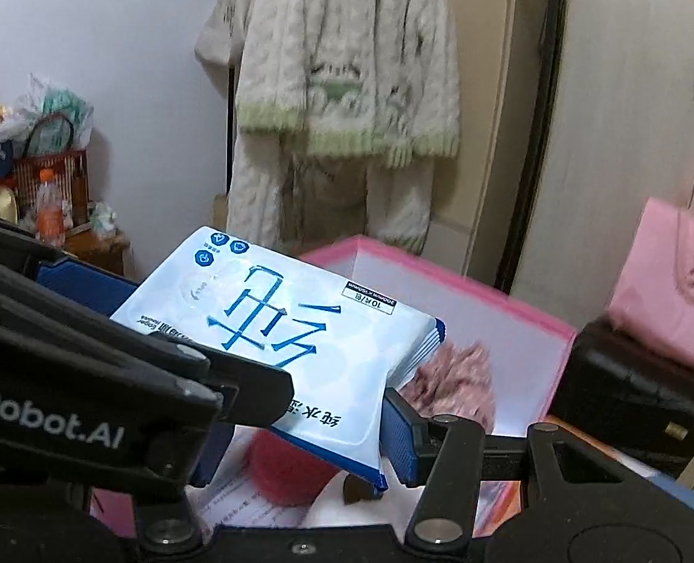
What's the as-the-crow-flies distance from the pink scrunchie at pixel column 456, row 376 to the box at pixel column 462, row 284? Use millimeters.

83 millimeters.

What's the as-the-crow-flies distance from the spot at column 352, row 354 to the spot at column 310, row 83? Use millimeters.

798 millimeters.

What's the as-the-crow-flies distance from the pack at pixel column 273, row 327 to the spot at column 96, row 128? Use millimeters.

1265 millimeters.

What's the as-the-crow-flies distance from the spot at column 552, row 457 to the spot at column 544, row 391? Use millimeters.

278 millimeters.

